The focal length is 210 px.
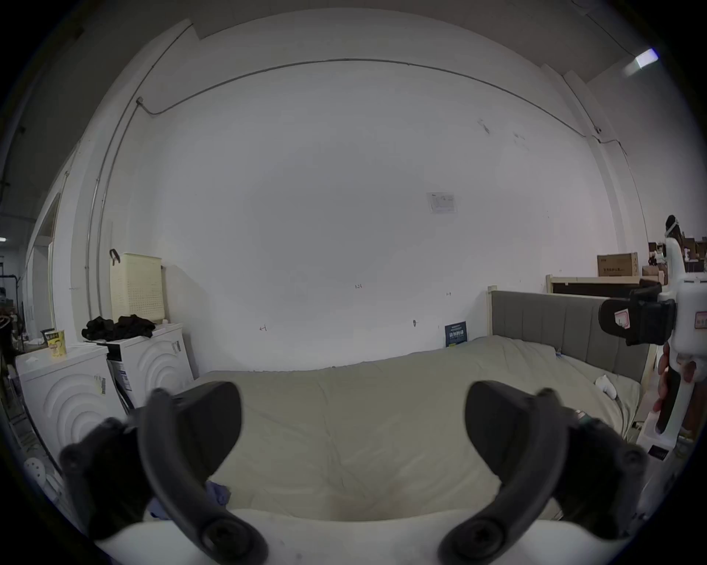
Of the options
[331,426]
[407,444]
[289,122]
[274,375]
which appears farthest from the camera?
[289,122]

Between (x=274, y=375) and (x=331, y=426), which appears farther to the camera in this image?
(x=274, y=375)

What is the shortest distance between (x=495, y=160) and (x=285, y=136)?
177.9cm

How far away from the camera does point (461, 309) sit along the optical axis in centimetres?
136.0

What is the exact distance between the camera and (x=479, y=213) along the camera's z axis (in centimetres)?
136.5

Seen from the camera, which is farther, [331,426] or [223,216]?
[223,216]

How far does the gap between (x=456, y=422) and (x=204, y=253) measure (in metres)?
1.70

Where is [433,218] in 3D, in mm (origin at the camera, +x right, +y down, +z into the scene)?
(558, -452, 1341)

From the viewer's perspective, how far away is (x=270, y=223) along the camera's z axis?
1.27 m

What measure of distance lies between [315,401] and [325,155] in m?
1.49

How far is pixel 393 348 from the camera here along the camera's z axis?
132.5cm

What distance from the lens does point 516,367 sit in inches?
28.93

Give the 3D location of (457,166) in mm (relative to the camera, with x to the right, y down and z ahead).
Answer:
(820, -923, 1348)

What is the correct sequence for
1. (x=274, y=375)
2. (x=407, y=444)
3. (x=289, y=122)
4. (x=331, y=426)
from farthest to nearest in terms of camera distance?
(x=289, y=122)
(x=274, y=375)
(x=331, y=426)
(x=407, y=444)

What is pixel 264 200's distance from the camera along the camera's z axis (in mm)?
1264

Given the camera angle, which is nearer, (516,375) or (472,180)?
(516,375)

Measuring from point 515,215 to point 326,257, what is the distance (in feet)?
5.32

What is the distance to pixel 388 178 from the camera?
131.5cm

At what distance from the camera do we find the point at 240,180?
124.9cm

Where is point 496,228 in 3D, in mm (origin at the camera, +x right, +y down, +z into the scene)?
(1133, -432, 1376)

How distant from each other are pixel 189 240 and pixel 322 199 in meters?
1.04

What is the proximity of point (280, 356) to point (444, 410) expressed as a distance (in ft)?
3.40

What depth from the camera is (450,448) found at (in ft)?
1.42
